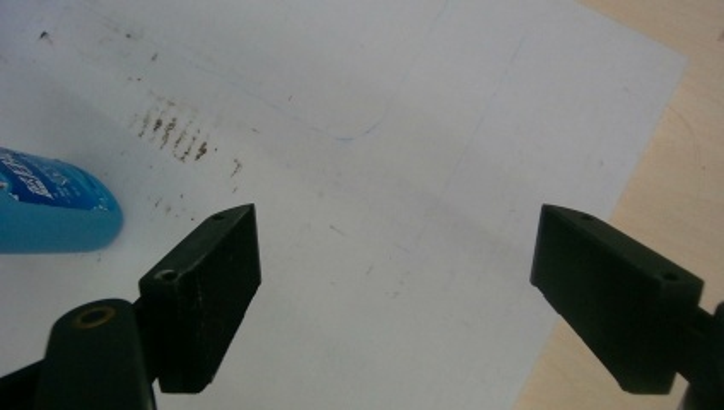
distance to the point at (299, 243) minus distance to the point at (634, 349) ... 223 millimeters.
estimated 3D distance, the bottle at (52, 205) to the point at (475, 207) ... 291 millimeters.
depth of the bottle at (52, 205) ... 233 millimeters.
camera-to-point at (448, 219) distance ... 290 millimeters.
